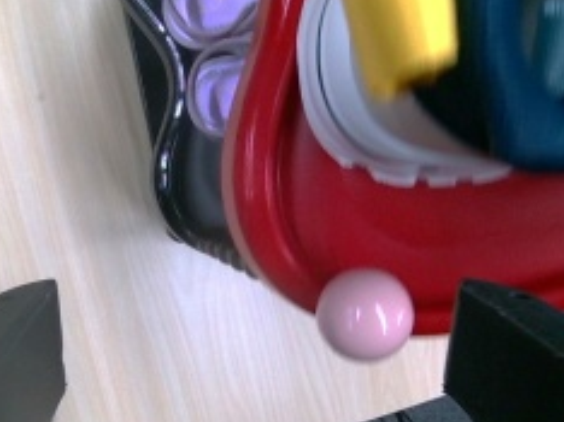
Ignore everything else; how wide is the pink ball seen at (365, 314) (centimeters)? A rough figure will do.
Roughly 3 centimeters.
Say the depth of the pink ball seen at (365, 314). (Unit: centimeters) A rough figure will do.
Estimated at 17 centimeters.
